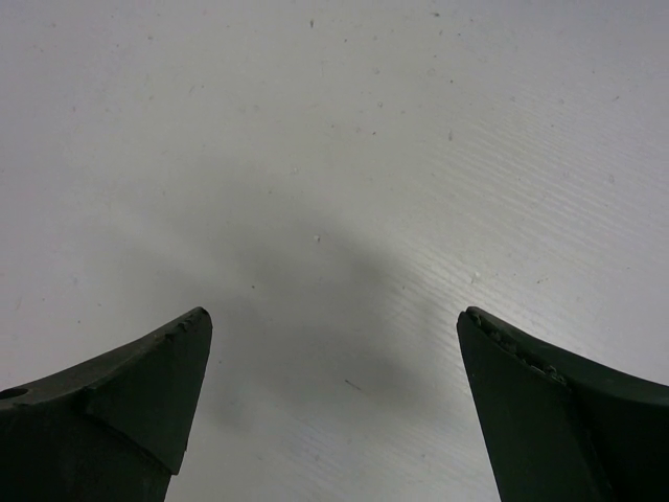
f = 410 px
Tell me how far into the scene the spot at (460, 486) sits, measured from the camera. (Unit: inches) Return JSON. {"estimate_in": 8.4}
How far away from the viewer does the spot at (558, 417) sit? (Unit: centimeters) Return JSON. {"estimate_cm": 8.3}
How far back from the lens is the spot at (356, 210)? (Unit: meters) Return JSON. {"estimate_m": 0.230}
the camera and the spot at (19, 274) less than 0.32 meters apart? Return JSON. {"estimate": true}
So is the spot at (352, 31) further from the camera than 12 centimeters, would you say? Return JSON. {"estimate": true}
